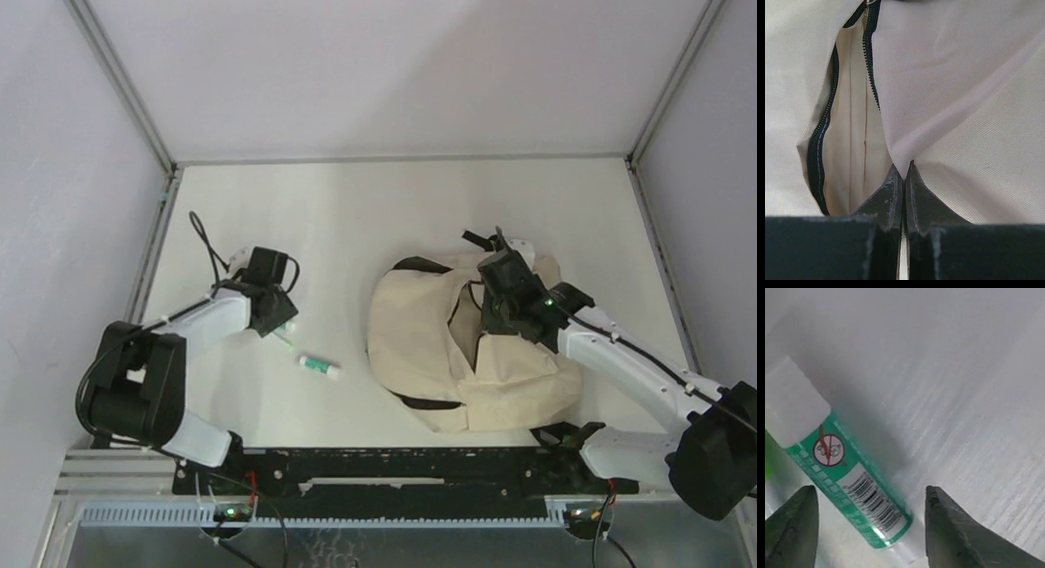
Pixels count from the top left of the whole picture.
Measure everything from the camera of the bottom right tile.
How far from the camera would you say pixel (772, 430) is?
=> 5.1in.
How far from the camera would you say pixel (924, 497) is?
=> 6.5in.
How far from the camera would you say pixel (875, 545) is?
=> 6.1in.
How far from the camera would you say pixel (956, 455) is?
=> 6.4in.
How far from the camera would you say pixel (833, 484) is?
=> 5.5in.
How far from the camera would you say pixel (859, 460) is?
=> 5.6in.
